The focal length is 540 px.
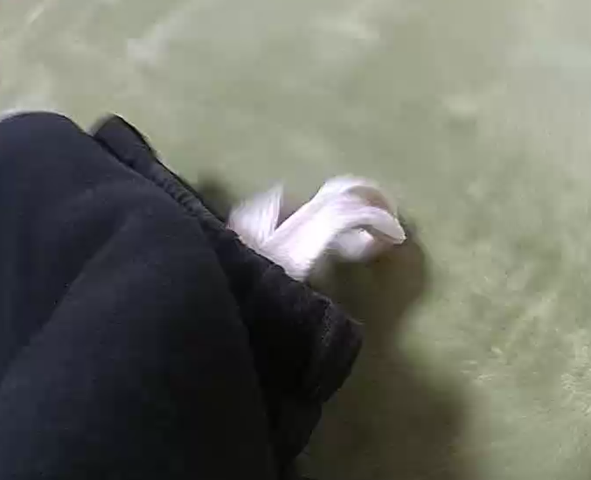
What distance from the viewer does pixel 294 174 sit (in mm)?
202

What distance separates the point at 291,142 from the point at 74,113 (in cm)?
19.8

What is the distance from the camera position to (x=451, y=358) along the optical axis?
0.136 m

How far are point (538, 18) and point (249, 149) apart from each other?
0.134 m

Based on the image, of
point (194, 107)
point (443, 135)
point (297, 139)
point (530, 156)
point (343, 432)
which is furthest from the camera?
point (194, 107)

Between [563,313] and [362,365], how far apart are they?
5.7cm

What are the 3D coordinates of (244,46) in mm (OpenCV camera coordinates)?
(-23, -103, 275)

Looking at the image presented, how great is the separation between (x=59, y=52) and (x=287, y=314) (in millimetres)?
422

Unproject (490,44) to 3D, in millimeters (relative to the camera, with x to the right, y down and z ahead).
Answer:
(79, -76, 191)

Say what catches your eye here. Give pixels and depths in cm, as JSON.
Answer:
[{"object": "white drawstring", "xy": [324, 228], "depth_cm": 14.9}, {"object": "pants", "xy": [105, 368], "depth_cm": 7.9}, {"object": "cover", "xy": [536, 95], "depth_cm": 16.8}]

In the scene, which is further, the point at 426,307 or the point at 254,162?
the point at 254,162

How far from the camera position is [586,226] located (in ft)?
0.450

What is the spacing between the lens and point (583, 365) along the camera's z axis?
0.388 ft

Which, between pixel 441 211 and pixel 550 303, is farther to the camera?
pixel 441 211

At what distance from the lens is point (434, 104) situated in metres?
0.188

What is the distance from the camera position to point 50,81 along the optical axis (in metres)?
0.405

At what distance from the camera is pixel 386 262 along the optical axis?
0.161 meters

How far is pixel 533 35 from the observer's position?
0.183 m
